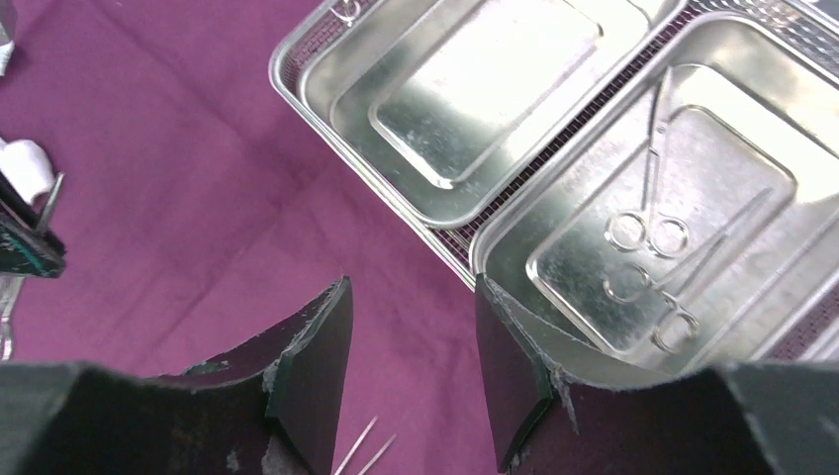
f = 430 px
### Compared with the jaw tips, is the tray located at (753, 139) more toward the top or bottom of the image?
top

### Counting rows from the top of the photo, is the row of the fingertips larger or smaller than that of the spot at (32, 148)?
larger

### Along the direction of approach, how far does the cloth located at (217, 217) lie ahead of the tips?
about 144 millimeters

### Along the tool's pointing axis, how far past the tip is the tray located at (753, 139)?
about 154 millimeters

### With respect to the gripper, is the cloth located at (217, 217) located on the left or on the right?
left

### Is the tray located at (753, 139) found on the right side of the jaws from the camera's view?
yes

